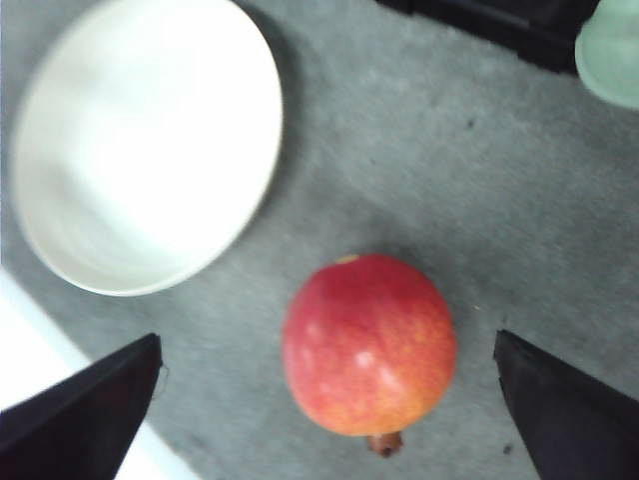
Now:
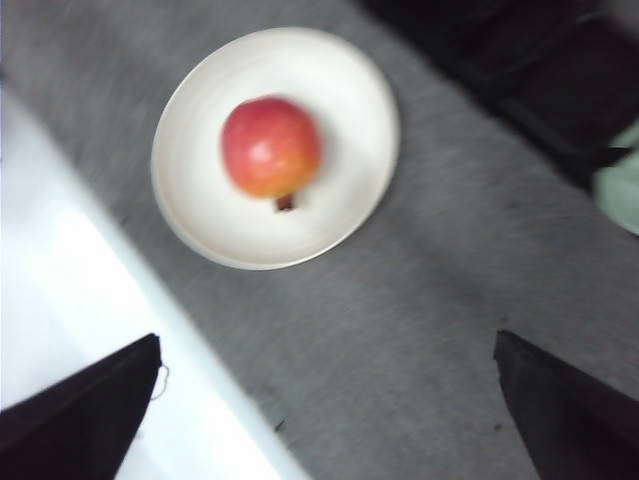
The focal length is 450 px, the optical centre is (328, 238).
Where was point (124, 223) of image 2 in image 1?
[14, 267]
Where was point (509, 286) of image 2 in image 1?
[483, 240]
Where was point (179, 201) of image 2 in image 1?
[52, 227]
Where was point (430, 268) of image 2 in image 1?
[371, 240]
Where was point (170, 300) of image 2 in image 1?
[74, 349]
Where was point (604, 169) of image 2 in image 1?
[582, 33]
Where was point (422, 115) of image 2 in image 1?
[325, 37]
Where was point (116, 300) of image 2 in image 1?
[20, 360]
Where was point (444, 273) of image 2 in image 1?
[391, 242]
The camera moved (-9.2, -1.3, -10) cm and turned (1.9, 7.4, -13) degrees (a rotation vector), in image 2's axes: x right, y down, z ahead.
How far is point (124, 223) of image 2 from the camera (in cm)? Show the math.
In image 1: (14, 267)
Lens distortion: small
With the camera's turn undone = (14, 267) rotated by (-1.9, -7.4, 13) degrees = (-81, 200)
Disparity in x = -81 - 124 = -205 px
Pixels from centre = -81 - 328 = -409 px
Depth = (focal length * move right - pixels from centre * move ahead) / disparity = (450 * (-9.2) - (-409) * (-10)) / (-205) = (-4140 - 4090) / (-205) = -8230 / (-205) = 40.1 cm
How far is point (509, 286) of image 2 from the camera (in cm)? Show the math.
In image 1: (483, 240)
Lens distortion: small
With the camera's turn undone = (483, 240) rotated by (-1.9, -7.4, 13) degrees = (415, 282)
Disparity in x = 415 - 509 = -94 px
Pixels from centre = 415 - 328 = 87 px
Depth = (focal length * move right - pixels from centre * move ahead) / disparity = (450 * (-9.2) - 87 * (-10)) / (-94) = (-4140 - (-870)) / (-94) = -3270 / (-94) = 34.8 cm
